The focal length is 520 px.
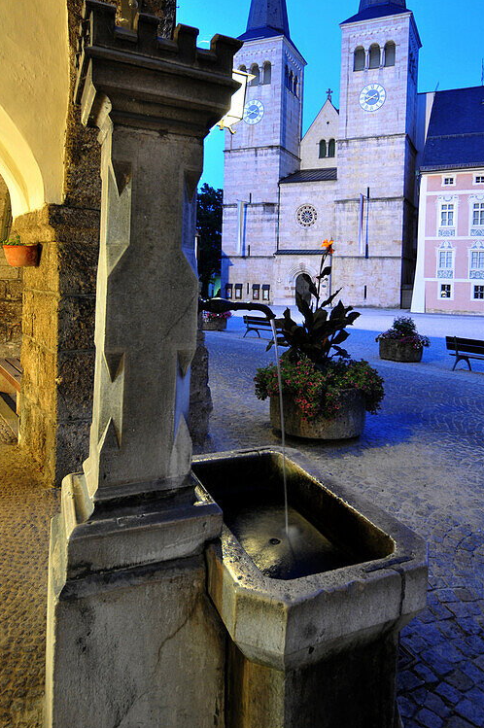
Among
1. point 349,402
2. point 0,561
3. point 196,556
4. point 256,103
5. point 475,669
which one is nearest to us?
point 196,556

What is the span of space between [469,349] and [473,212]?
2504 centimetres

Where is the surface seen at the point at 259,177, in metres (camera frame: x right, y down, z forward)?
(1.38, -14.31, 38.36)

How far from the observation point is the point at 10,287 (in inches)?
332

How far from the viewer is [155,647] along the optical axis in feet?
5.63

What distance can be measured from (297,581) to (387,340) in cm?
1038

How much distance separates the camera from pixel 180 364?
1752 mm

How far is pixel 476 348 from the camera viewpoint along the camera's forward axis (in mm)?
9548

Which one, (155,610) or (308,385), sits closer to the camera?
(155,610)

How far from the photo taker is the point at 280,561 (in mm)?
2097

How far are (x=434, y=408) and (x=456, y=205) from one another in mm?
28496

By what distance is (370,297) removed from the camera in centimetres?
3483

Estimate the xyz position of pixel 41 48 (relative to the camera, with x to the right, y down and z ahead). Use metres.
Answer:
(-1.40, -2.22, 3.53)

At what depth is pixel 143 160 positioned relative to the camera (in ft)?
5.16

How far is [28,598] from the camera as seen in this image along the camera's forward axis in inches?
110

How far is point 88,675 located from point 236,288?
125ft

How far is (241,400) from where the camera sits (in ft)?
24.1

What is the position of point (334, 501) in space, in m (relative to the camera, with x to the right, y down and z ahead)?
(0.38, 0.54, 2.15)

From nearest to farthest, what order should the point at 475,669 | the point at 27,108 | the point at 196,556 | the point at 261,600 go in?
the point at 261,600, the point at 196,556, the point at 475,669, the point at 27,108

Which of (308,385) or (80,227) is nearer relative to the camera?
(80,227)

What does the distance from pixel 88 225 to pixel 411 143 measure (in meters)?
36.9

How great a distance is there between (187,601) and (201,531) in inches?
8.4

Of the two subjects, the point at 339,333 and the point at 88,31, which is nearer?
the point at 88,31
